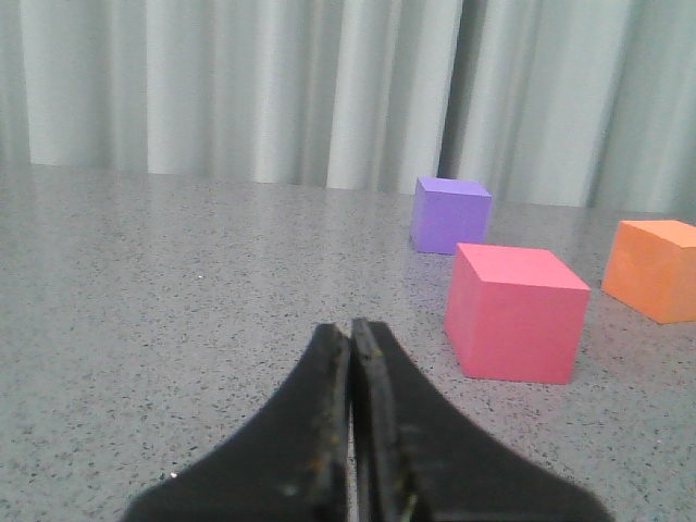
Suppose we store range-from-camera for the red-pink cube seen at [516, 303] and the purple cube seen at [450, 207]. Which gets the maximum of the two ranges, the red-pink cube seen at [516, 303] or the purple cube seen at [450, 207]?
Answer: the purple cube
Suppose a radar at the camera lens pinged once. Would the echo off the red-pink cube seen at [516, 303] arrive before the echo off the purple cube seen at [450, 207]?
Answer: yes
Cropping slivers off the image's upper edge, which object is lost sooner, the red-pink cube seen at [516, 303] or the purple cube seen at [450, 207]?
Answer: the purple cube
